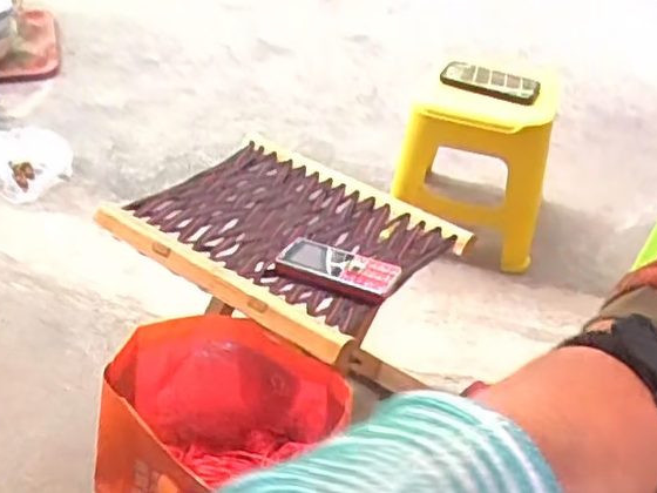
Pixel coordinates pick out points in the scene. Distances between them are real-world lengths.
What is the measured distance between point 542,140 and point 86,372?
0.772 metres

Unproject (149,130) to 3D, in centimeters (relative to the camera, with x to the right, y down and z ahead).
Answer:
(-37.6, -24.3, 156.7)

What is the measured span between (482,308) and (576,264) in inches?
9.47

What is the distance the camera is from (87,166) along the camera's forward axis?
4.805 ft

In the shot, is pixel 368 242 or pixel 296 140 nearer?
pixel 368 242

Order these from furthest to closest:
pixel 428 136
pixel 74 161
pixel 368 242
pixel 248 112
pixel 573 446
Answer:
1. pixel 248 112
2. pixel 74 161
3. pixel 428 136
4. pixel 368 242
5. pixel 573 446

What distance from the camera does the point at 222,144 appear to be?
1541 millimetres

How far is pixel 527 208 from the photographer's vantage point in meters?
1.277

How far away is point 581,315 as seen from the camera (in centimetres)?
116.1

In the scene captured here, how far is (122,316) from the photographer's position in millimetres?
1113

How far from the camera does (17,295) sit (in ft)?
3.681

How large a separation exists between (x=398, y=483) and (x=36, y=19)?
80.47 inches

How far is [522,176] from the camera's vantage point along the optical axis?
1.219m

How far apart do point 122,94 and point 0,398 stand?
0.898 meters

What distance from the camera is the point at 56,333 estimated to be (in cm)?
107.9

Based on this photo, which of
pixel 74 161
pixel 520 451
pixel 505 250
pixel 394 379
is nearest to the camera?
pixel 520 451

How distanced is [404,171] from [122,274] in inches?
19.81

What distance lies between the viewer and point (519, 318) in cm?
115.2

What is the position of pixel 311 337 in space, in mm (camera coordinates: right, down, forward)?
(-16, 84, 685)

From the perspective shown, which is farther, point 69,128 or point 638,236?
point 69,128

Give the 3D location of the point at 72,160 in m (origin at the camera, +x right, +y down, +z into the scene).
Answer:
(-0.499, -0.168, 1.455)

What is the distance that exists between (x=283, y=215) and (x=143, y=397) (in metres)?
0.251

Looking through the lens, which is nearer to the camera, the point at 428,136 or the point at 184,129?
the point at 428,136
